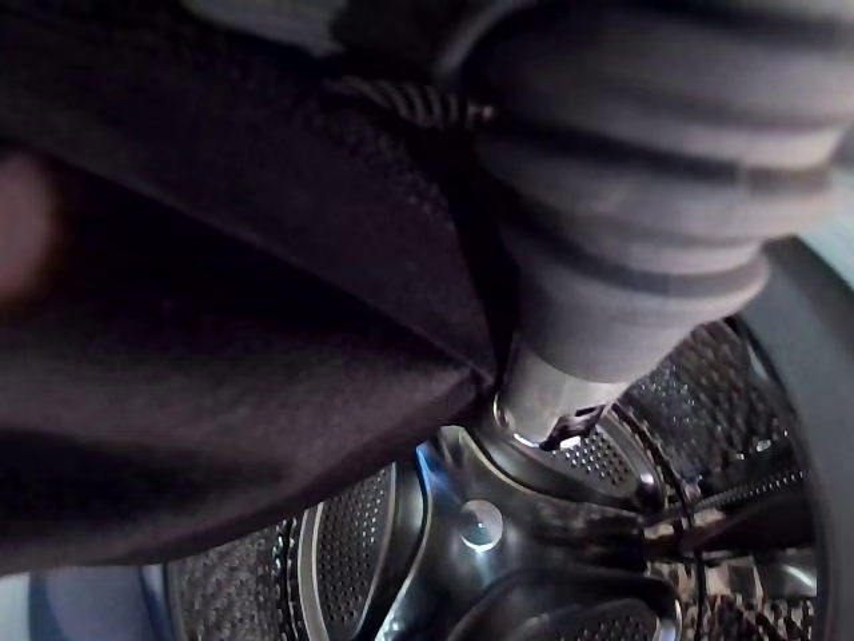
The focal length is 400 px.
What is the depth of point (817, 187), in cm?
4.8
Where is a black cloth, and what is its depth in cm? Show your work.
Pixel: (194, 363)
Edge pixels: (255, 42), (255, 529)
Size in pixels = 529 - 42 = 487 px
True size ≈ 7.9 cm
Distance = focal length · true size / size in pixels = 400 · 7.9 / 487 = 6.5 cm
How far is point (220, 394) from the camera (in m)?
0.061
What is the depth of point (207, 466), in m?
0.062
